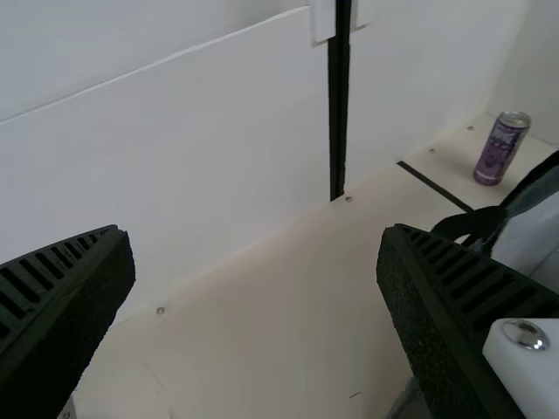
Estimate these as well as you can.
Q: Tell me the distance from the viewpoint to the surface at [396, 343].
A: About 533 mm.
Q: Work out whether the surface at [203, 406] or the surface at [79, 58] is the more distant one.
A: The surface at [203, 406].
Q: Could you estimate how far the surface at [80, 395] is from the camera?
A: About 529 mm.
